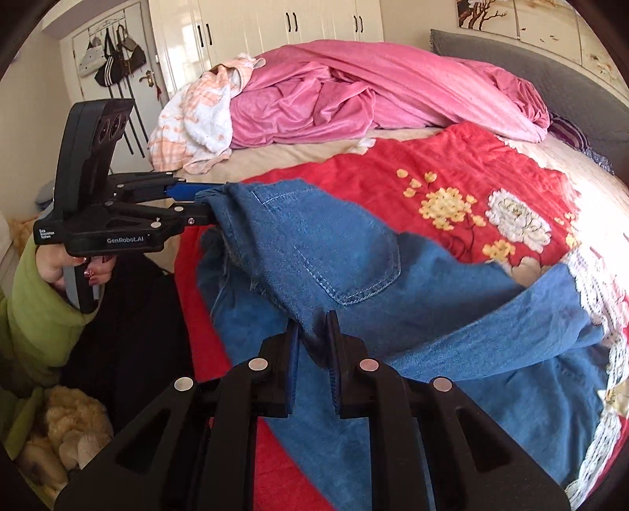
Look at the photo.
depth of pixel (159, 325)
=> The camera is 20.1cm from pixel (159, 325).
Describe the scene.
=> Blue denim jeans lie on a bed over red fabric with a floral pattern and white lace edging. A person in a green sleeve holds a black gripper at the left, and another black gripper's jaws reach in from the bottom. Behind them are a bunched pink cloth, a grey headboard, white cabinets and a door with bags hanging on it.
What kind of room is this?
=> It looks like a bedroom.
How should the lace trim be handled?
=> Gently, without snagging or pulling it.
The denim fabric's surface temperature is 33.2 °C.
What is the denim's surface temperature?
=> 33.2 °C
Order pixel (239, 311) and pixel (416, 278) by distance to the camera: which is closest?
=> Pixel (416, 278), by the look of it.
